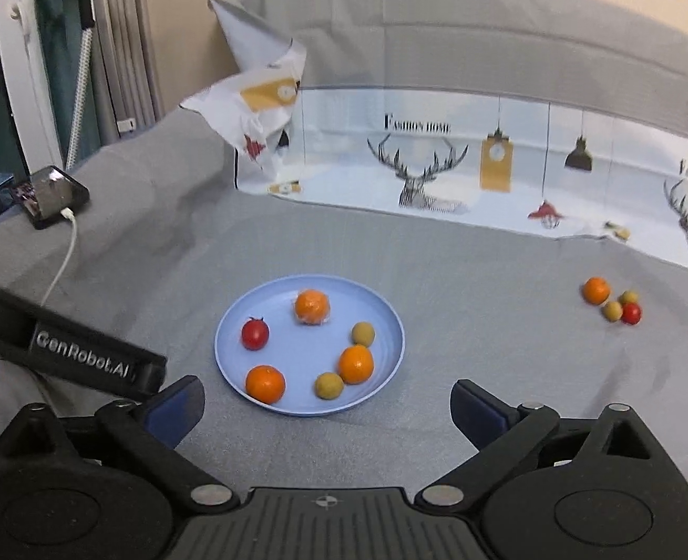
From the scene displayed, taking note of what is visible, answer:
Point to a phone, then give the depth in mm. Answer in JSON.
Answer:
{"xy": [49, 195], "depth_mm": 356}

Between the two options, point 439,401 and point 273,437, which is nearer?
point 273,437

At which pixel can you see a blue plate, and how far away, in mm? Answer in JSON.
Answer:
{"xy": [387, 322], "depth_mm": 417}

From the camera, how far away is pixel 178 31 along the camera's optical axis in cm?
86.1

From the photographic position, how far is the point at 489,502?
0.176 feet

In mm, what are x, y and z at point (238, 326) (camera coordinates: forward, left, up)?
(419, 115, -51)

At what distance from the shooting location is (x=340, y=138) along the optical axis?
2.390 ft

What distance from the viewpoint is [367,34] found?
626 mm

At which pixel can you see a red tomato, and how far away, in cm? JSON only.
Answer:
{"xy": [254, 334], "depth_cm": 39.6}

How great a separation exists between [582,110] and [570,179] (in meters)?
0.133

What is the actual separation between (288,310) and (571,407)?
0.328m

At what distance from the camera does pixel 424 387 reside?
368mm

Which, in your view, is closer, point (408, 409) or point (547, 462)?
point (547, 462)

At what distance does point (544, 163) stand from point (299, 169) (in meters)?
0.470

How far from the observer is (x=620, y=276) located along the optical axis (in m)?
0.490

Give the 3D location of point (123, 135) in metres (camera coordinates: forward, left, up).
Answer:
(0.848, 0.563, 0.377)

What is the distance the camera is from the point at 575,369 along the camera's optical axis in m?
0.373

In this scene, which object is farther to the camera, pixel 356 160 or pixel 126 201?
pixel 356 160

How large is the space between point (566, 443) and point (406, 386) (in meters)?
0.302

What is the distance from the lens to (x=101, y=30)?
2.036 ft
